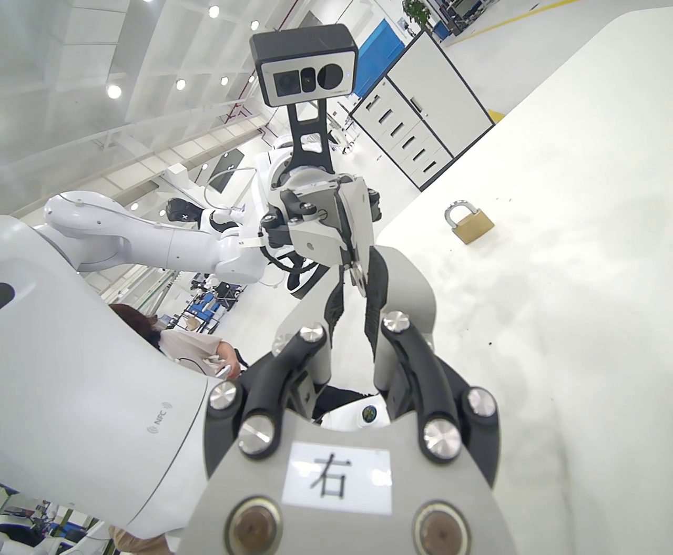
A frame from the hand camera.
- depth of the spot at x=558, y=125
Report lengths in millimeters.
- 327mm
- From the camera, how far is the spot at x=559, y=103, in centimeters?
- 35.0cm
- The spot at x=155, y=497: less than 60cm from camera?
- yep
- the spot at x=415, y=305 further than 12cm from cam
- nope
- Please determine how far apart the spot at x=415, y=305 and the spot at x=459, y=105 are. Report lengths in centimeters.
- 220.2cm
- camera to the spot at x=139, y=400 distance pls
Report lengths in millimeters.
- 294mm
